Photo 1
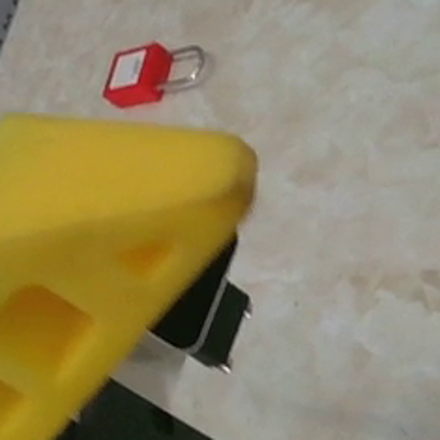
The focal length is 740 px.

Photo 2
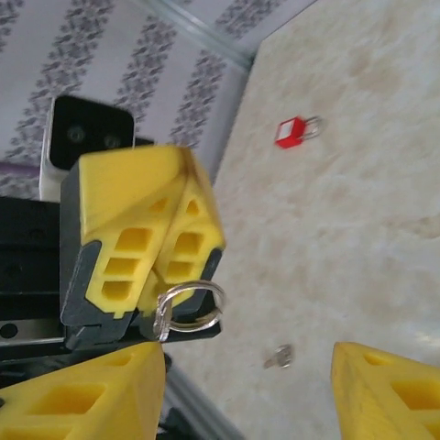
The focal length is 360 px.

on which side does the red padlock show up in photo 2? right
